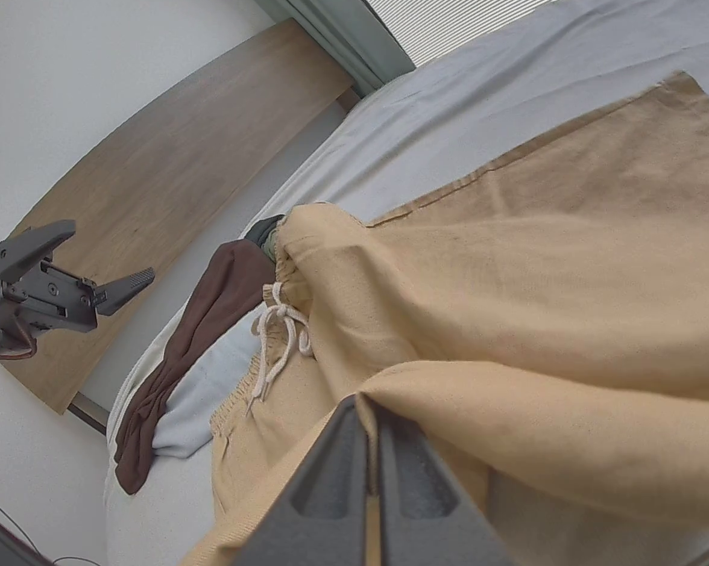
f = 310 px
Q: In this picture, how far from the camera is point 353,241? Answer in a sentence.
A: Its depth is about 193 mm.
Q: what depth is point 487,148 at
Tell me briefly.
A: Roughly 295 mm.
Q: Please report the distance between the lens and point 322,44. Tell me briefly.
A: Maybe 1016 mm.
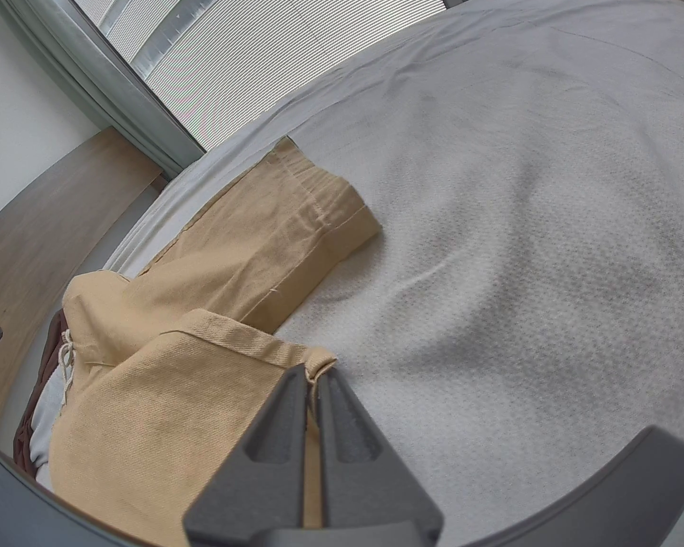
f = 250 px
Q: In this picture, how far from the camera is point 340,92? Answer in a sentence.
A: Its depth is about 331 mm.
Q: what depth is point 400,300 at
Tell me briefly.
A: Roughly 88 mm.
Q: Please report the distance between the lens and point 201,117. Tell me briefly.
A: Maybe 931 mm.
